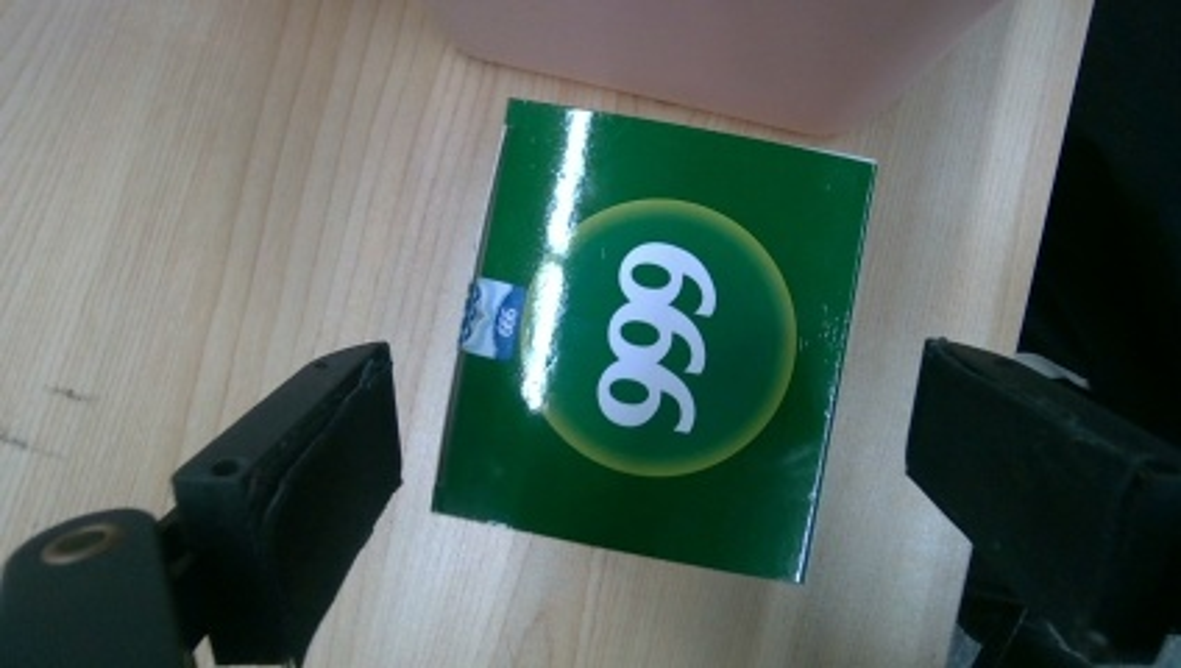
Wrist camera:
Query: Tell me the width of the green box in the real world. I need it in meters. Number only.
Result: 0.074
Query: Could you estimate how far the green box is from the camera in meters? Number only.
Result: 0.119
